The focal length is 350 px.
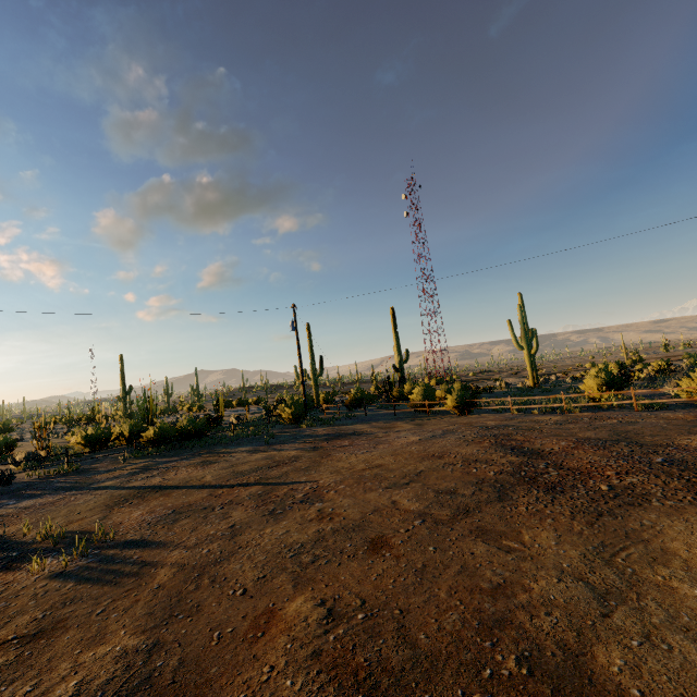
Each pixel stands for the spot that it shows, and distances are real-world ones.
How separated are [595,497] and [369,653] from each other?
481 cm

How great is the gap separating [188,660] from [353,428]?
15.9m

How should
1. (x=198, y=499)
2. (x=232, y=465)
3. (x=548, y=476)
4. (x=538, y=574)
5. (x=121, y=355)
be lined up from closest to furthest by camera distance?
(x=538, y=574), (x=548, y=476), (x=198, y=499), (x=232, y=465), (x=121, y=355)

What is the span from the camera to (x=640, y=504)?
5.39 m

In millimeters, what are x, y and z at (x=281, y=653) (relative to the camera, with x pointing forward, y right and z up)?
(3285, -631, -2880)

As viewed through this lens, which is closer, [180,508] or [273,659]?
[273,659]

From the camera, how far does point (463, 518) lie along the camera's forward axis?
18.6ft

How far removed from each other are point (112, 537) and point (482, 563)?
670 centimetres

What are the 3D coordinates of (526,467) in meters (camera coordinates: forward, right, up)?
(7.77, 3.97, -2.66)

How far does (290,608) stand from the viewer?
3.96m

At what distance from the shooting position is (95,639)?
389 cm

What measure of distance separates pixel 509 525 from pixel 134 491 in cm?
1026

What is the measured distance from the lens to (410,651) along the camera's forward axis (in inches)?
122

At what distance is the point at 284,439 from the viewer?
57.8 feet

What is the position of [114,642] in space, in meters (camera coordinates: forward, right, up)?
(3.77, -2.53, -3.17)

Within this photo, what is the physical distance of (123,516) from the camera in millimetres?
8062

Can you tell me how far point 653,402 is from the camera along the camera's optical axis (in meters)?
14.8

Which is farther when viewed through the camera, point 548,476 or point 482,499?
point 548,476

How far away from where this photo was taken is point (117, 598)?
4676mm

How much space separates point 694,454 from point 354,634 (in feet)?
26.7

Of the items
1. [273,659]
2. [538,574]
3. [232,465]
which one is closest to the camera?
[273,659]

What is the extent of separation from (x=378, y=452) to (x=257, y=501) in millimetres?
4600

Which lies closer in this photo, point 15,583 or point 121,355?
point 15,583
